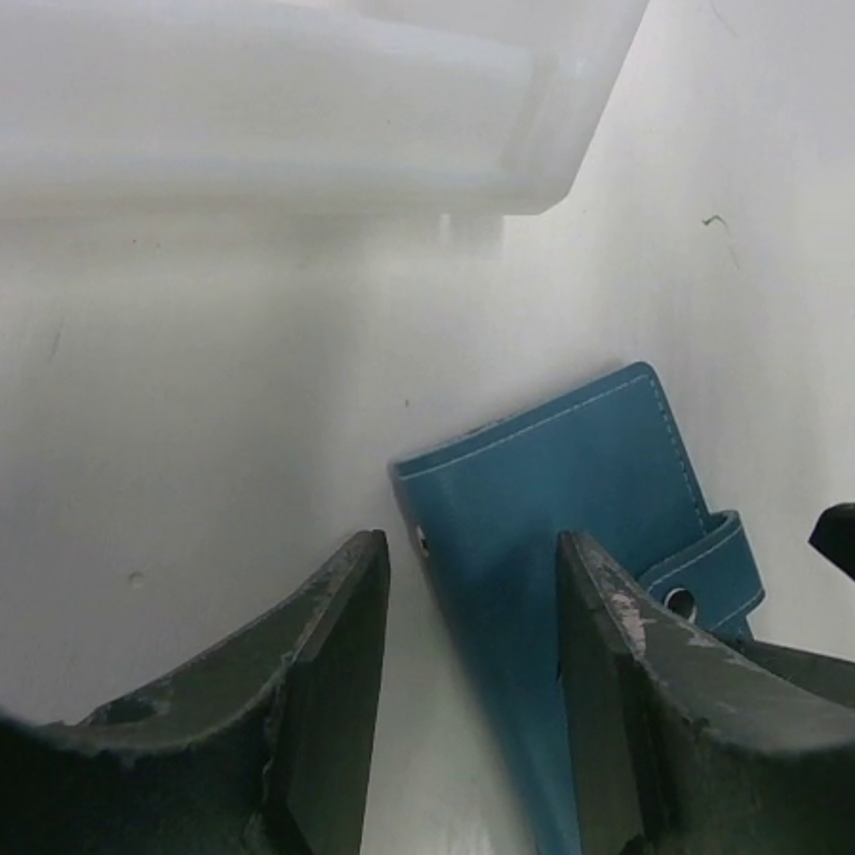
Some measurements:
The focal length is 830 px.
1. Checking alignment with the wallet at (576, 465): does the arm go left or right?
right
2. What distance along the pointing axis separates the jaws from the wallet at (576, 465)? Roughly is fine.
1 inch
